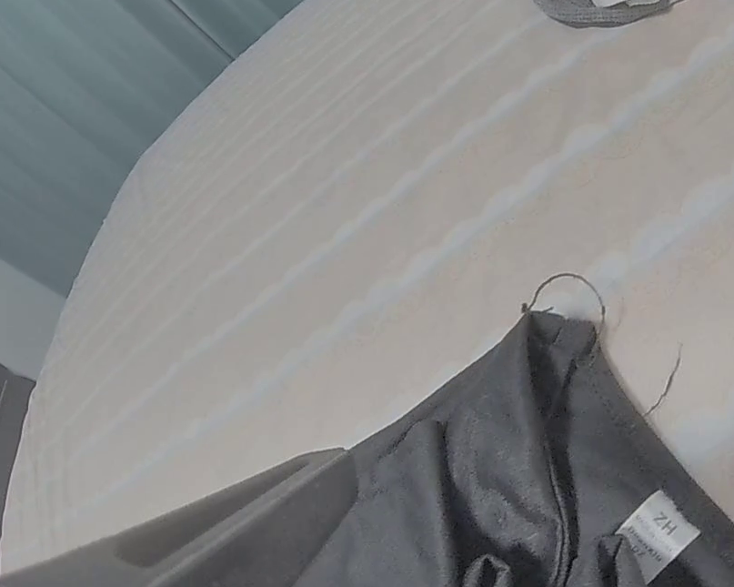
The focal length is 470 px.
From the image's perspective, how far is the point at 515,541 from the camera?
5.91 inches

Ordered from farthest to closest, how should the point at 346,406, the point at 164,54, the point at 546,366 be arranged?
the point at 164,54
the point at 346,406
the point at 546,366

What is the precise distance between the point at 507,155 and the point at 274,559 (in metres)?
0.235

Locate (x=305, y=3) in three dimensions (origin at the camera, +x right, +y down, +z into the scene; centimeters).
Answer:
(-19.7, -69.2, 108.2)

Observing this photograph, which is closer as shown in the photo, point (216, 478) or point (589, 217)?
point (589, 217)

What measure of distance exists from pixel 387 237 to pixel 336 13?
2.078 ft

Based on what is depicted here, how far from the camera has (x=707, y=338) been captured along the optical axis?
5.38 inches

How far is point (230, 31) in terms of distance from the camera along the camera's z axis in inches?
57.76

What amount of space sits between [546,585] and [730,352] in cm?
10.0

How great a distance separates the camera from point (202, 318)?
458 millimetres

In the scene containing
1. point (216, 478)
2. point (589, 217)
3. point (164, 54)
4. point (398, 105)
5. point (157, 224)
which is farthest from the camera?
point (164, 54)

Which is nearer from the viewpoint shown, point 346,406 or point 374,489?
point 374,489

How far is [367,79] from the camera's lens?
0.466 m

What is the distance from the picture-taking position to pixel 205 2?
1.392m

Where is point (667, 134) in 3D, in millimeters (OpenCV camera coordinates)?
(136, -74, 181)

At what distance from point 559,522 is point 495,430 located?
4.1 cm

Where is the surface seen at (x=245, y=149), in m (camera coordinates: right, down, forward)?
(-0.168, -0.182, 0.635)

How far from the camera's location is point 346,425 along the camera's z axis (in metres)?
0.255

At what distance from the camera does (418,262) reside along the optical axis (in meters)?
0.269

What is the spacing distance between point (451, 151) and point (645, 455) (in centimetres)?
22.3

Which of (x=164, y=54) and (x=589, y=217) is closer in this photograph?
(x=589, y=217)

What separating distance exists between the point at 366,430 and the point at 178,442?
8.48 inches

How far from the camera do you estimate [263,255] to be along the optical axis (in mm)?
422
